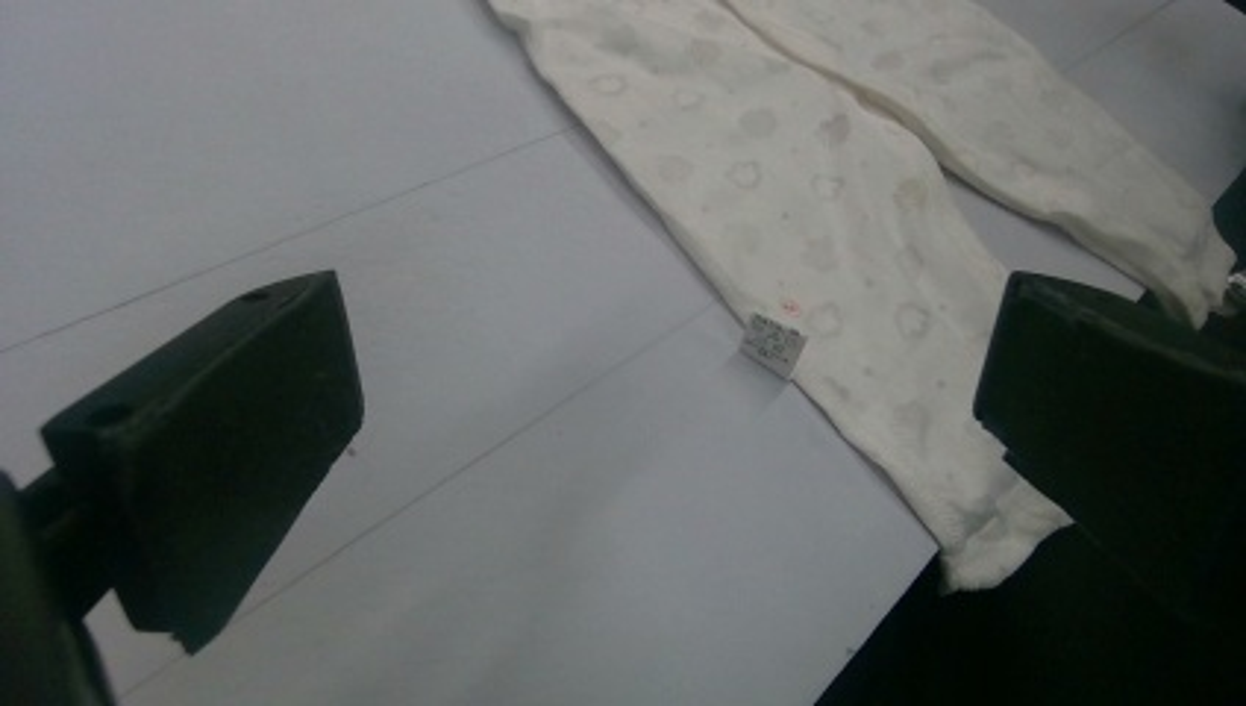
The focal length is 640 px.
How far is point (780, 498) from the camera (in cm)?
19.5
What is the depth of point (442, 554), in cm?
16.3
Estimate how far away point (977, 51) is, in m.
0.352
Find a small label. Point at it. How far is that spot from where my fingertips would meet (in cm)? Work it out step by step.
Where the fingertips would meet: pixel (651, 325), depth ≈ 10.8 cm
Small label: pixel (777, 342), depth ≈ 20.6 cm
Forward = object depth - fingertip depth = 20.6 - 10.8 = 9.8 cm
Right of the fingertips ≈ 4.5 cm
Down from the fingertips ≈ 0.1 cm
Straight-line distance = √(forward² + right² + down²) = √(9.8² + 4.5² + 0.1²) = 10.8 cm
